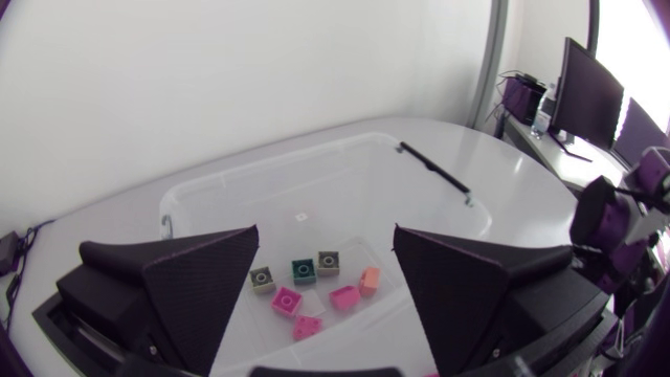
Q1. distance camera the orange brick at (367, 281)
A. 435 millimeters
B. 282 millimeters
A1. B

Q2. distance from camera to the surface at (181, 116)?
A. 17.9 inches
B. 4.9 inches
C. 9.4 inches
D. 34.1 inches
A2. A

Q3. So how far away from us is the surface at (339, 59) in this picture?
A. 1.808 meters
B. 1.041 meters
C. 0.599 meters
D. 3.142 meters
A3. C

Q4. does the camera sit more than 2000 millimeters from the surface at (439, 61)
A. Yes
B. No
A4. B

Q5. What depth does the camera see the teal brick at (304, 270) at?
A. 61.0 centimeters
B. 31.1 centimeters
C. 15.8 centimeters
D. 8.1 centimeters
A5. B

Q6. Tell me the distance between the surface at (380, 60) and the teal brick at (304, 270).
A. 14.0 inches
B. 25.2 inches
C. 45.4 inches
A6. B

